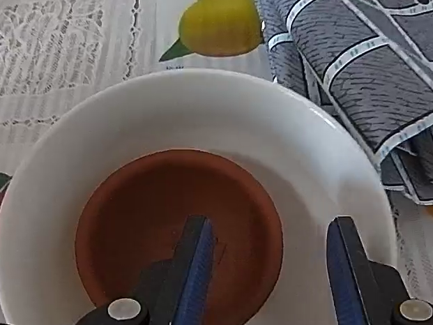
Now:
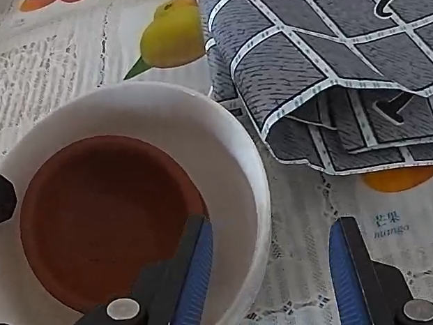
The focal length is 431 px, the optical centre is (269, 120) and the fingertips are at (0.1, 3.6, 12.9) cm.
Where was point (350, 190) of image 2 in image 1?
[416, 219]
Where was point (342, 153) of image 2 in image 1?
[425, 182]
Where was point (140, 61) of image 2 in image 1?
[178, 44]
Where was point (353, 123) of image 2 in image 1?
out of view
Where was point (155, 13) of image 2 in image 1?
out of view
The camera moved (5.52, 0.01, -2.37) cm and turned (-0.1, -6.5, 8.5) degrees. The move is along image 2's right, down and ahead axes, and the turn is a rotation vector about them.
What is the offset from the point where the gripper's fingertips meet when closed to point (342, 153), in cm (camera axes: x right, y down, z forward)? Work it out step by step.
Same point in image 1: (425, 182)
Lens distortion: noticeable, but triangulation still works here
With the camera's turn undone = (425, 182) rotated by (0.1, 6.5, -8.5) degrees = (491, 156)
Disparity in x = 491 - 342 = 149 px
Pixels from centre = 491 - 269 = 222 px
Depth = (focal length * move right - pixels from centre * move ahead) / disparity = (431 * 5.52 - 222 * (-2.37)) / 149 = (2379.12 - (-526.14)) / 149 = 2905.26 / 149 = 19.5 cm
Right of the camera = (x - centre x) * depth / focal length = (342 - 269) * 19.5 / 431 = 3.3 cm
Down from the camera = (y - centre y) * depth / focal length = (153 - 120) * 19.5 / 431 = 1.5 cm
Offset = (right, down, depth) - fingertips = (3.3, 1.5, 19.5) - (0.1, 3.6, 12.9) = (3.2, -2.1, 6.6) cm
Between the fingers? no
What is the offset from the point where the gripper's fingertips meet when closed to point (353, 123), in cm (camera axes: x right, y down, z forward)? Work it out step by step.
Same point in image 1: out of view, so can't triangulate
Depth ≈ 19.3 cm
Right of the camera = (x - centre x) * depth / focal length = (353 - 269) * 19.3 / 431 = 3.8 cm
Down from the camera = (y - centre y) * depth / focal length = (123 - 120) * 19.3 / 431 = 0.1 cm
Offset = (right, down, depth) - fingertips = (3.8, 0.1, 19.3) - (0.1, 3.6, 12.9) = (3.7, -3.5, 6.4) cm
Between the fingers? no
